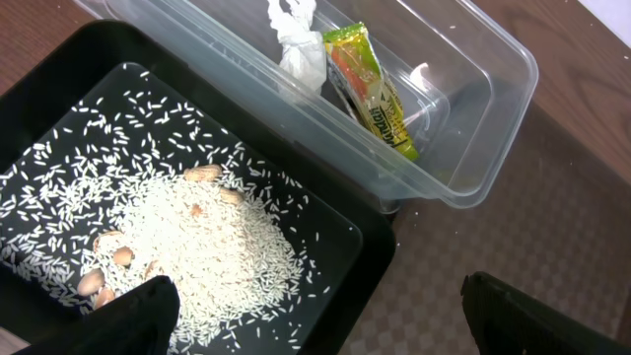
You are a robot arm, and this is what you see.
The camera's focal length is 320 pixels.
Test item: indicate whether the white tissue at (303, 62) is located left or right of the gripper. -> Left.
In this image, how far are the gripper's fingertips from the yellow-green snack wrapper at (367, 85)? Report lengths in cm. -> 21.9 cm.
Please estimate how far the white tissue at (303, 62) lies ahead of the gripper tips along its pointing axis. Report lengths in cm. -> 19.5 cm.
